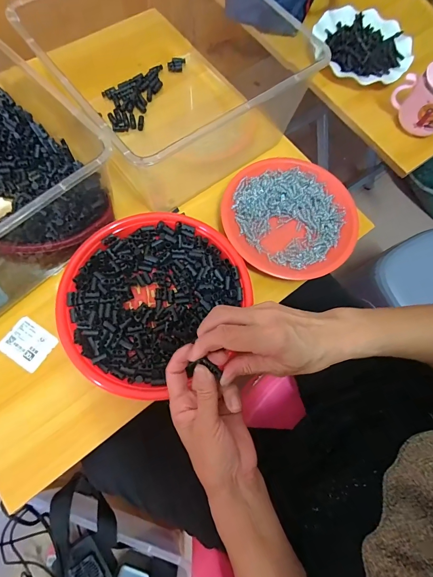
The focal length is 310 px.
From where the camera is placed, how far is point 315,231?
463mm

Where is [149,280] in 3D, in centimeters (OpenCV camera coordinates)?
(-9.1, -1.1, 42.3)

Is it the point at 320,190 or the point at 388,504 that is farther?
the point at 320,190

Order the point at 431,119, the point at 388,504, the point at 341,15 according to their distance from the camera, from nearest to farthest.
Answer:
1. the point at 388,504
2. the point at 431,119
3. the point at 341,15

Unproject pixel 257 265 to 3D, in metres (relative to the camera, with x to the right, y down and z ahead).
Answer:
(0.055, -0.031, 0.424)

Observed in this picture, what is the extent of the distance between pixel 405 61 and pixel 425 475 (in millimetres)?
665

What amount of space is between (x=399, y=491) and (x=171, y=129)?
22.10 inches

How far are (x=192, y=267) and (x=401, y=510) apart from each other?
12.83 inches

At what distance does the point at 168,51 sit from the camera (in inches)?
22.35

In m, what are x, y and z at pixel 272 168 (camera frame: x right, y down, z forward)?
(0.086, -0.183, 0.476)

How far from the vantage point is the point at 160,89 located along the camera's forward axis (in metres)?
0.54

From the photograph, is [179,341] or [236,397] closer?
[236,397]

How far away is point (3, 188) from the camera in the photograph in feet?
1.50

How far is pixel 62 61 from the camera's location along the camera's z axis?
53.1 cm

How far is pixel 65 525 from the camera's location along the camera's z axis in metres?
0.45

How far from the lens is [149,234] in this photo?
43.5cm

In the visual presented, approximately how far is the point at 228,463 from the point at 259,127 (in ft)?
1.55

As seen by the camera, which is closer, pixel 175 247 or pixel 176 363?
pixel 176 363

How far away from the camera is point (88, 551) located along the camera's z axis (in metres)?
0.51

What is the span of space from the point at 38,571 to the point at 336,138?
1380mm

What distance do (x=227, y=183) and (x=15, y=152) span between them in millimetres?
312

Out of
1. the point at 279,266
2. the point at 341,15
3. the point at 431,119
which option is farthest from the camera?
the point at 341,15

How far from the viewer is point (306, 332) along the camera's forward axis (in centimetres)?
28.6
